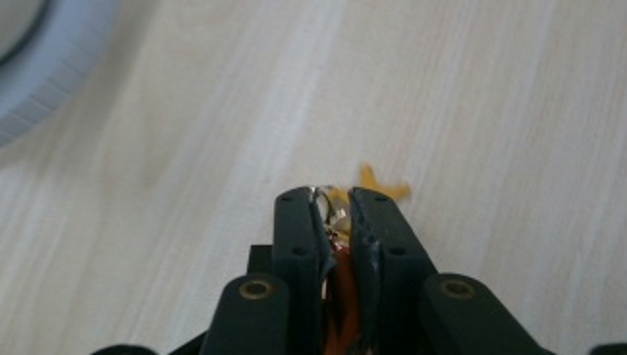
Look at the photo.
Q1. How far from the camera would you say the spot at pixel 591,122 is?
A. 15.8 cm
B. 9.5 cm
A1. A

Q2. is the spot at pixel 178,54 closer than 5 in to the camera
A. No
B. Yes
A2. A

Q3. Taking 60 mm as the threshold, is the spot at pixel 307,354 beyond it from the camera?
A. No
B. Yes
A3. B

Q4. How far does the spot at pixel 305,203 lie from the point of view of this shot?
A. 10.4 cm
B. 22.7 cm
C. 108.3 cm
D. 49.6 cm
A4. A

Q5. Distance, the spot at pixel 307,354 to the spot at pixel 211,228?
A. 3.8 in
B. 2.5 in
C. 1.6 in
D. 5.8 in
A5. A

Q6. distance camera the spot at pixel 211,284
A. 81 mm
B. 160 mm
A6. B

